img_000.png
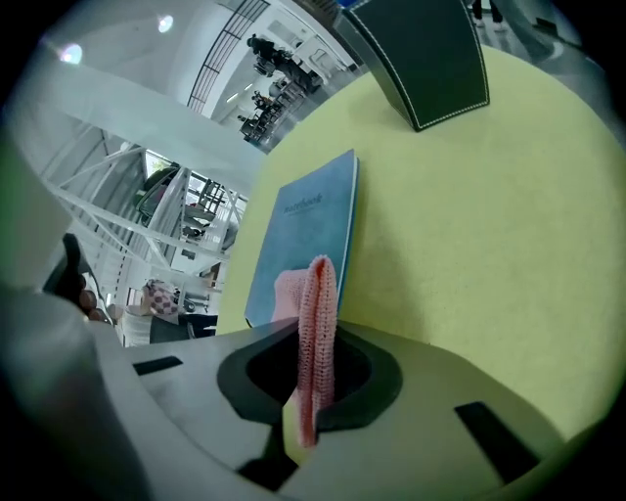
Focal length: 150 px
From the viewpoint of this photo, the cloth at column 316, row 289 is nine centimetres away.
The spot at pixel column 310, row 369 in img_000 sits seven centimetres from the camera.
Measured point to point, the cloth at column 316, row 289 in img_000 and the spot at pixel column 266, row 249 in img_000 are thirteen centimetres apart.
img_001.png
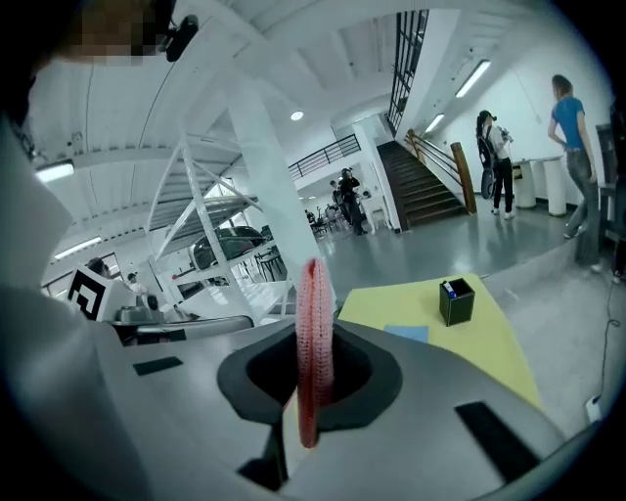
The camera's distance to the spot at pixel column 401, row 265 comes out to one hundred fifty-six centimetres.
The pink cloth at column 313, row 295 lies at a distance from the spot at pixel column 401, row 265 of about one hundred seventy-nine centimetres.
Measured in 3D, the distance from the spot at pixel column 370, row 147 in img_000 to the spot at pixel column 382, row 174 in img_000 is five centimetres.
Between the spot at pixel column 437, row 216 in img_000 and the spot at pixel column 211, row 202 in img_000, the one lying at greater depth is the spot at pixel column 211, row 202 in img_000.
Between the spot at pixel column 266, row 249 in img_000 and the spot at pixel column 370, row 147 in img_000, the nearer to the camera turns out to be the spot at pixel column 370, row 147 in img_000.
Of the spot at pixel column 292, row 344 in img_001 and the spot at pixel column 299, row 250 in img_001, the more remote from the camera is the spot at pixel column 299, row 250 in img_001.
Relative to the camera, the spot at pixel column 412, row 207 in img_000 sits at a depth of nine centimetres.
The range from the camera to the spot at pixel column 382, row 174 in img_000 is twelve centimetres.
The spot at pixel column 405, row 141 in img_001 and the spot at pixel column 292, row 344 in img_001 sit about six hundred five centimetres from each other.
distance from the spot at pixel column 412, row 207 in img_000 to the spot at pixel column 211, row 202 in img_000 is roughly four hundred seventy-one centimetres
